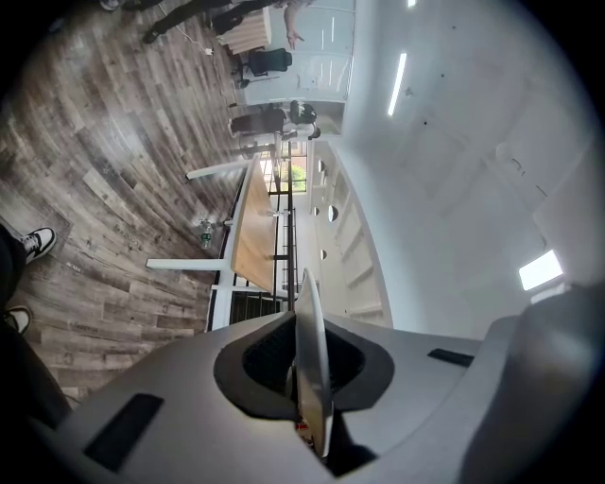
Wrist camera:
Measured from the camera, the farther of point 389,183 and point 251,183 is point 389,183.
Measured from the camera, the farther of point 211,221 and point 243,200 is point 211,221.
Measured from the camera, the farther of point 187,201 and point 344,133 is point 344,133.
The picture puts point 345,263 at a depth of 6.20 metres.
